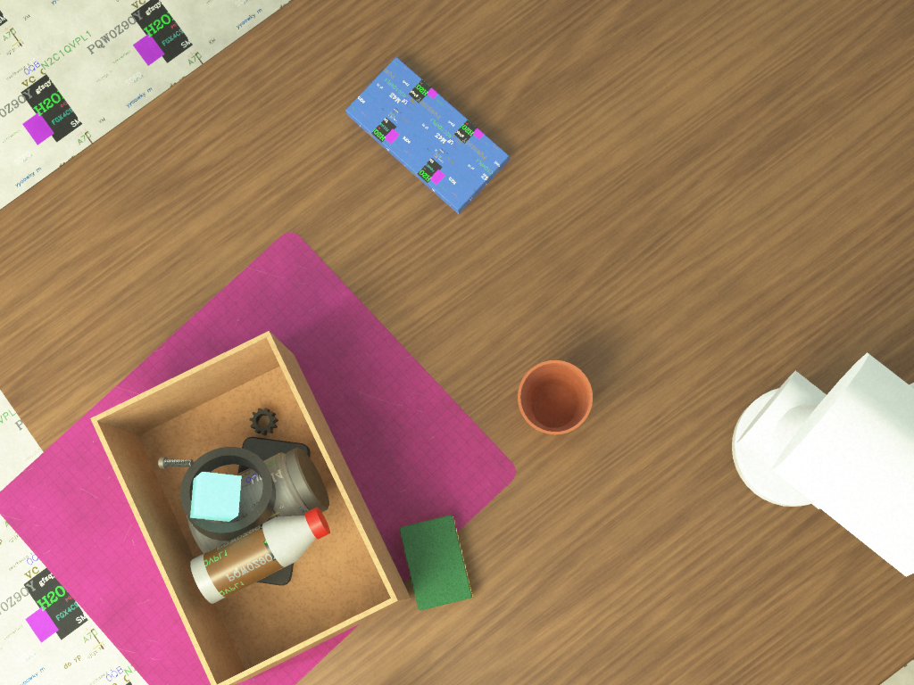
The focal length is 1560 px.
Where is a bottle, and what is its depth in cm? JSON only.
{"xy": [256, 554], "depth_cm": 156.5}
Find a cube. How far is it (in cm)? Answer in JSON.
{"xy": [215, 497], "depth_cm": 156.3}
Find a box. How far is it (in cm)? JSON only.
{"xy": [427, 135], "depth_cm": 175.6}
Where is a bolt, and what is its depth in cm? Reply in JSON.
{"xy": [166, 462], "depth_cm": 162.2}
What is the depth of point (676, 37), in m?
1.78
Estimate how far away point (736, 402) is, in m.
1.72
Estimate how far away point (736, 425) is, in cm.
170.0
